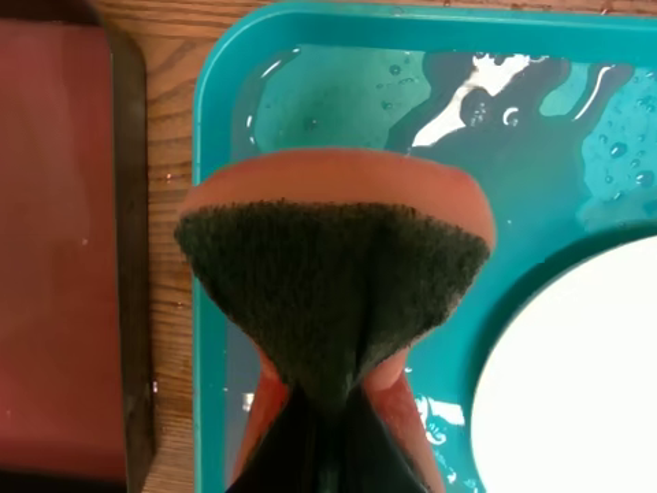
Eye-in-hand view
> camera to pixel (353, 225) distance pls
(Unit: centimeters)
Around 7.4 centimeters
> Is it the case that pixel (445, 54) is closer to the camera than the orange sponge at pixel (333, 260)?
No
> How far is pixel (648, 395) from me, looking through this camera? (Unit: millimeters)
Around 225 millimeters
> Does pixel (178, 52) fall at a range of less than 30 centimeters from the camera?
Yes
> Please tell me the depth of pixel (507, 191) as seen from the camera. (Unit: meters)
Around 0.210 meters
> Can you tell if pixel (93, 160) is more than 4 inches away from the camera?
Yes
